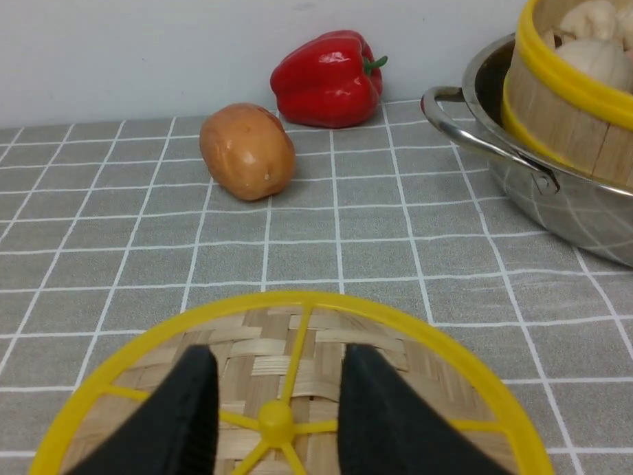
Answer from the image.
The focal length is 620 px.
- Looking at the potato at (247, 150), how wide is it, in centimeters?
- 5.5cm.
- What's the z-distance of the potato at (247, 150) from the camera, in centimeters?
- 38.3cm.
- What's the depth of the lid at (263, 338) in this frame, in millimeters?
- 300mm.
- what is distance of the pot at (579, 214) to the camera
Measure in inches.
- 12.5in.
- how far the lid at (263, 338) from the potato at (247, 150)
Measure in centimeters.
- 13.2cm.
